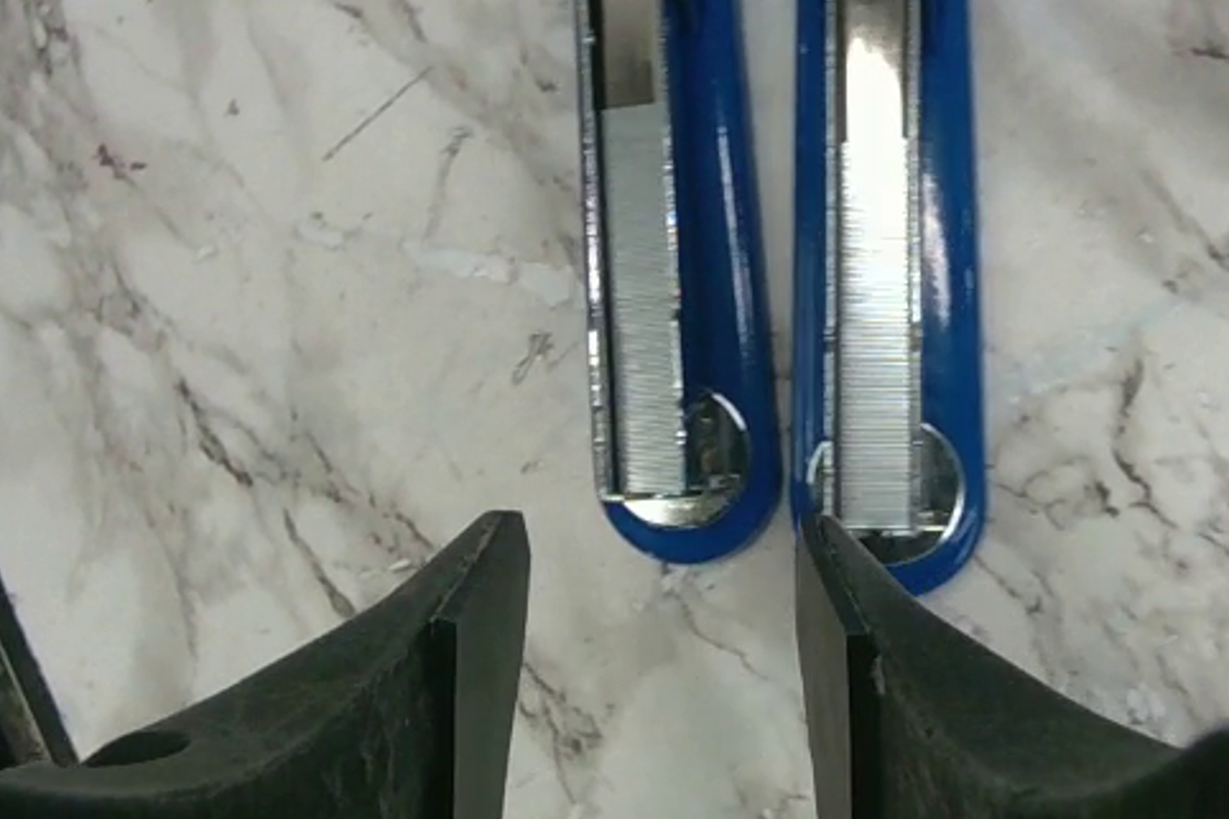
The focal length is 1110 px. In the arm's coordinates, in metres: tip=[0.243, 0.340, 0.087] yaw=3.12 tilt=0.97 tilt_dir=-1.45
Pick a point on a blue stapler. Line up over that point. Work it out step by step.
Blue stapler: at (679, 358)
Going straight down, the gripper lands at: (755, 521)
Error right in the image ≈ -0.008 m
Error up in the image ≈ 0.029 m
Image right, in the arm's axes = (cos(yaw), sin(yaw)) = (cos(3.12), sin(3.12)) = (-1.000, 0.022)
Image up, in the arm's axes = (-sin(yaw), cos(yaw)) = (-0.022, -1.000)
Move = error right × image right + error up × image up = -0.008 × (-1.000, 0.022) + 0.029 × (-0.022, -1.000) = (0.007, -0.029) m
Target = tip + move = (0.243, 0.340) + (0.007, -0.029) = (0.250, 0.311) m
Distance to move = √(0.007² + (-0.029)²) = 0.030 m
Lined up to begin with (within 0.02 m)? 0.030 ≥ 0.02, so no
